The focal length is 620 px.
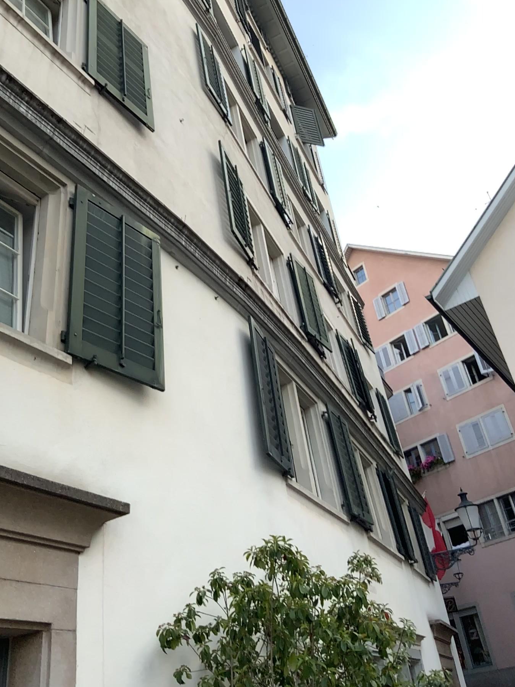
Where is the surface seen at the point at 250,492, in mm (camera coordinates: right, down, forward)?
(-54, 1191, 4926)

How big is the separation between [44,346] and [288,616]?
1.92 meters

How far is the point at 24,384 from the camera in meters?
3.16

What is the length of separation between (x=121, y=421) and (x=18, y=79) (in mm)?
2407

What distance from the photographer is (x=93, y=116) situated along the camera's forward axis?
15.8 ft

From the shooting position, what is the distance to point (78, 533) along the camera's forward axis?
304 cm

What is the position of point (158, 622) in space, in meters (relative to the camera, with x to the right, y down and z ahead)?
(-0.53, 1.51, 3.35)

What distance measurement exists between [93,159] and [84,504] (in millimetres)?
2498

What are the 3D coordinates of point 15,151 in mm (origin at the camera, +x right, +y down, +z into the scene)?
(-1540, -1222, 3880)

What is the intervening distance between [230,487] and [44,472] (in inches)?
73.7

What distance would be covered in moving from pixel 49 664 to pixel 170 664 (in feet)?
2.52

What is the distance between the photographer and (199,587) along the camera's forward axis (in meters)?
3.75

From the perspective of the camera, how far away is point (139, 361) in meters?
3.94

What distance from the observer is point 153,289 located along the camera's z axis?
446 centimetres

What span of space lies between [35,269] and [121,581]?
6.29ft

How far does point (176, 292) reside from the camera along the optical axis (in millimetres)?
4855

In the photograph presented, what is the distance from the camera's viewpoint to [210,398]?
4.79m

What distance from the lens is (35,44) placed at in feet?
14.8
